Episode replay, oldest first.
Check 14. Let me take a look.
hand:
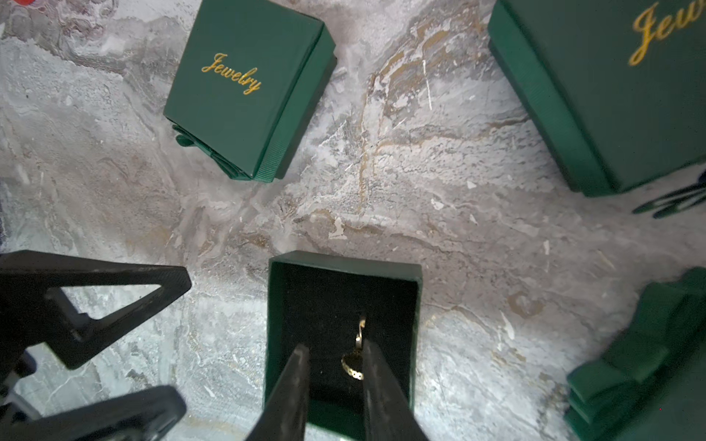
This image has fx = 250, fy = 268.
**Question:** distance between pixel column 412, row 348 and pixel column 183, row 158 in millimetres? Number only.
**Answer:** 212

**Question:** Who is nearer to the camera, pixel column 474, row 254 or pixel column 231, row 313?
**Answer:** pixel column 474, row 254

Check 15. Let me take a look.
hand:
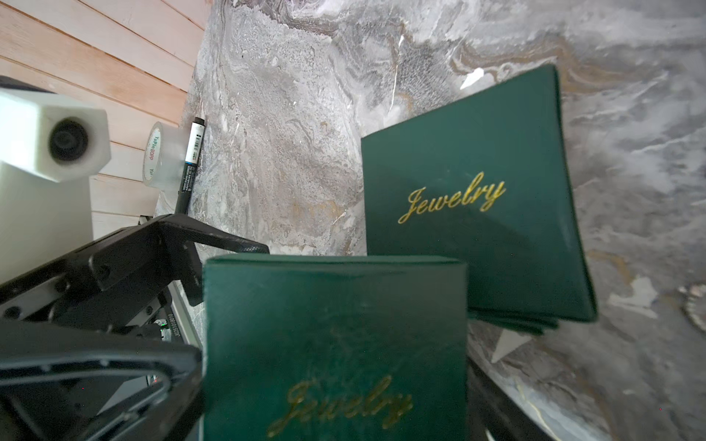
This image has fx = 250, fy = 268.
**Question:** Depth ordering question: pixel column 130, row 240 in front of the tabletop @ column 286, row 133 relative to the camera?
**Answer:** yep

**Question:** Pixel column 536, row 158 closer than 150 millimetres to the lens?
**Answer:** yep

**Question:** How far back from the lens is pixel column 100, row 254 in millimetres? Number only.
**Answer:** 125

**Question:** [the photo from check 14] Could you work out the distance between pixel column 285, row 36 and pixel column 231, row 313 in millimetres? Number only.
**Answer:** 176

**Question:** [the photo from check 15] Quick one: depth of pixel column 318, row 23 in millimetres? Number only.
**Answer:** 235

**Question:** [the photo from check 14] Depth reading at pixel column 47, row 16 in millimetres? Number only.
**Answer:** 272

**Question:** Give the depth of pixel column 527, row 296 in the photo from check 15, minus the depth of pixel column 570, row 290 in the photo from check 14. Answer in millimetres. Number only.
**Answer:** -32

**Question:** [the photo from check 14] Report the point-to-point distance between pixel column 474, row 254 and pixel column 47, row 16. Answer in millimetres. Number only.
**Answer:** 478

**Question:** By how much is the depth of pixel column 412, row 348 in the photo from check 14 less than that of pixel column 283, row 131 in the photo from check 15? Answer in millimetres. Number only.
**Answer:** 131

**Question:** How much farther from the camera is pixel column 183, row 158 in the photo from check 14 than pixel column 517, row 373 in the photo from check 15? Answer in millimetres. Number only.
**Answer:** 90

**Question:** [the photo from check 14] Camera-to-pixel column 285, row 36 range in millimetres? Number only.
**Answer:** 132

